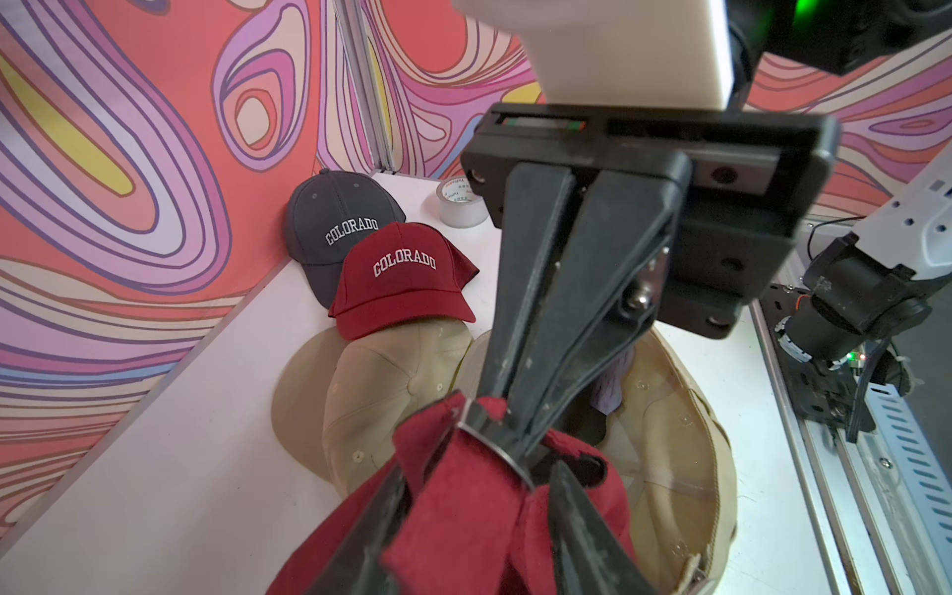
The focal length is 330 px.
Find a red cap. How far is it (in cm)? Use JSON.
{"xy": [404, 275], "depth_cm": 41.0}
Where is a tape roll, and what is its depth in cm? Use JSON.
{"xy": [464, 211], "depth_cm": 59.2}
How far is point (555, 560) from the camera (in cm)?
8.2
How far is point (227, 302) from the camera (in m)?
0.510
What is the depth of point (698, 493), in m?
0.228
